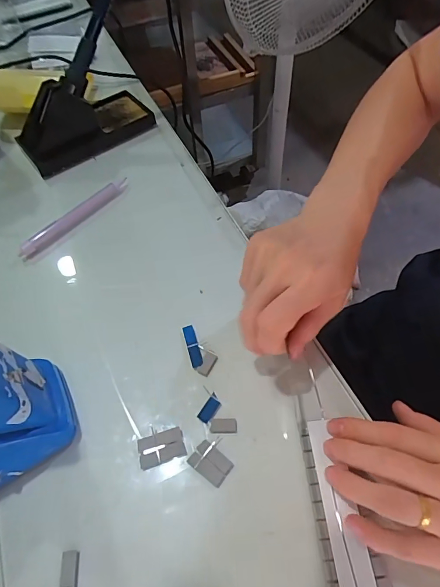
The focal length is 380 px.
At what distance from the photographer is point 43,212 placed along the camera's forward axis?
42.2 centimetres

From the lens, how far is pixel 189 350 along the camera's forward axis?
320 mm

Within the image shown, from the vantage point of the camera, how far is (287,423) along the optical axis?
284mm

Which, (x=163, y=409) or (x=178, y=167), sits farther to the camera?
(x=178, y=167)

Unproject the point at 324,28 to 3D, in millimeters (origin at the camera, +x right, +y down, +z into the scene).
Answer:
(213, -541, 780)

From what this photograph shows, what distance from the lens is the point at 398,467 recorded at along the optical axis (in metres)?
0.229

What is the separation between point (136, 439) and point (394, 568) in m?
0.184

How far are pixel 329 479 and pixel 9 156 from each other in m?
0.494

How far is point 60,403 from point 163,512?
107 millimetres

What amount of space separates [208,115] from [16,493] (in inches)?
49.06

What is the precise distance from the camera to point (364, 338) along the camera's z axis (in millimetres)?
445

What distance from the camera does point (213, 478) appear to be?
265 millimetres

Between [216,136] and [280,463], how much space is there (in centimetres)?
129.7

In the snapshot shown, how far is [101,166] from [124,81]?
177mm

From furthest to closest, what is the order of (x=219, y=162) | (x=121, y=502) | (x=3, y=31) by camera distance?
(x=219, y=162) → (x=3, y=31) → (x=121, y=502)

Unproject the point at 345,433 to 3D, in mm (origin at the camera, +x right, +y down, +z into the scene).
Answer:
(86, 97, 263)

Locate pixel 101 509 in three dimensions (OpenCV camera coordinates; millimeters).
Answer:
(-80, 146, 258)

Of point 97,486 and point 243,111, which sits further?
point 243,111

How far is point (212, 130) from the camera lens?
4.392ft

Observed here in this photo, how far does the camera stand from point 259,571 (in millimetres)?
236

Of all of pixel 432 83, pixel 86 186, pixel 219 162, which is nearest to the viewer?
pixel 432 83

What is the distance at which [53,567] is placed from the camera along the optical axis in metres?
0.242
